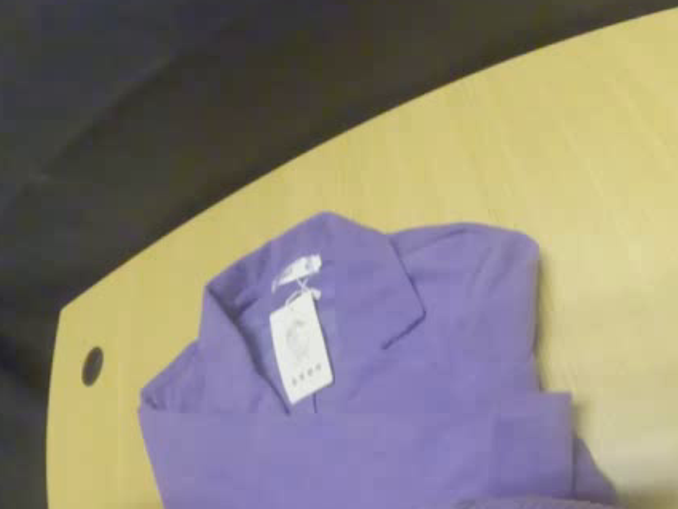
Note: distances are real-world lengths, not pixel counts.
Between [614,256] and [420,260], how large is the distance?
136mm

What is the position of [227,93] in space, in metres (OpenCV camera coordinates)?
(-0.116, -0.182, 0.496)

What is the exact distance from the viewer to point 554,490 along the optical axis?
0.753 ft

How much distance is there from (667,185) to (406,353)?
0.746ft

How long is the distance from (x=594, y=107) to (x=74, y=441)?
73.3 centimetres

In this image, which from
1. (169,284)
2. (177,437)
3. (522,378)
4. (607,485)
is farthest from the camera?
(169,284)

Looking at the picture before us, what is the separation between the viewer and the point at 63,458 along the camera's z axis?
60.9cm

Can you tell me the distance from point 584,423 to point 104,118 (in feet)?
1.794

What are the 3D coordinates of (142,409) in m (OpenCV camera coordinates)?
(-0.200, 0.159, 0.474)

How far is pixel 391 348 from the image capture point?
346 millimetres

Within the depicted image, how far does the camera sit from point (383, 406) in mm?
325

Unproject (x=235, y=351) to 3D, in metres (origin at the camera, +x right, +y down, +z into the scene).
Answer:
(-0.088, 0.087, 0.427)

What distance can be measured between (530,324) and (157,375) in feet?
1.219

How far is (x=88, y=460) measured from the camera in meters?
0.558

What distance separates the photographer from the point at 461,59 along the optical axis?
465 millimetres

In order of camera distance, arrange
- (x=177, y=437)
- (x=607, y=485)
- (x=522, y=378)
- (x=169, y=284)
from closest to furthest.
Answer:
(x=607, y=485), (x=522, y=378), (x=177, y=437), (x=169, y=284)

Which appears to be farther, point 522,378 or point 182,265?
point 182,265

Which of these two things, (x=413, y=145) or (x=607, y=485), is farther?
(x=413, y=145)

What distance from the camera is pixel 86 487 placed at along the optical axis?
53.6 centimetres

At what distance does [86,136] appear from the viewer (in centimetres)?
53.4

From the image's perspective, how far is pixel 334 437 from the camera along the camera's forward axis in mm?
333

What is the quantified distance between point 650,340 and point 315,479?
0.795 feet
